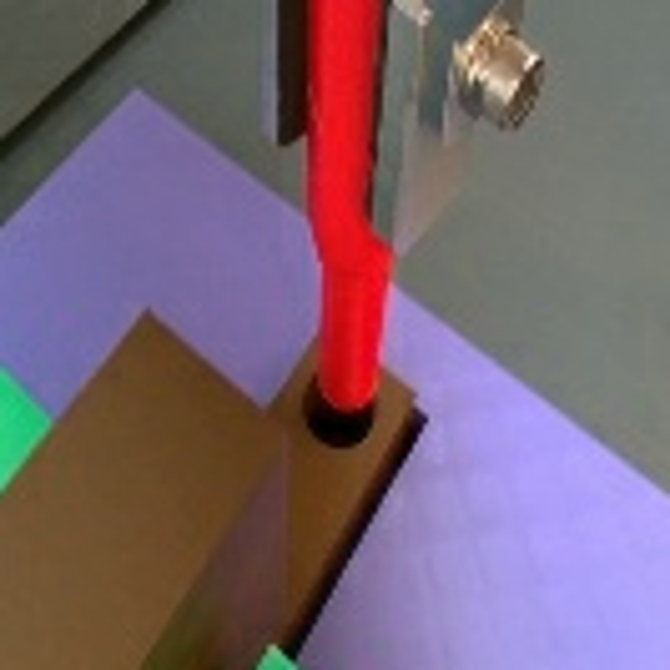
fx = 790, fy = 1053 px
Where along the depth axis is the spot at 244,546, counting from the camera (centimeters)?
about 12.6 cm
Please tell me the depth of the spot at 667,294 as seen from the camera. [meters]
about 0.314 m
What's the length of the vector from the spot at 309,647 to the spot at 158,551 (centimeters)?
about 8.6 cm
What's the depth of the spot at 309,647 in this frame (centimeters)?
about 19.0 cm
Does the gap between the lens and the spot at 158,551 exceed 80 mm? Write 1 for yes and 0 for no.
1
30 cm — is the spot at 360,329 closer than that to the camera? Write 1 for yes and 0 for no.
1
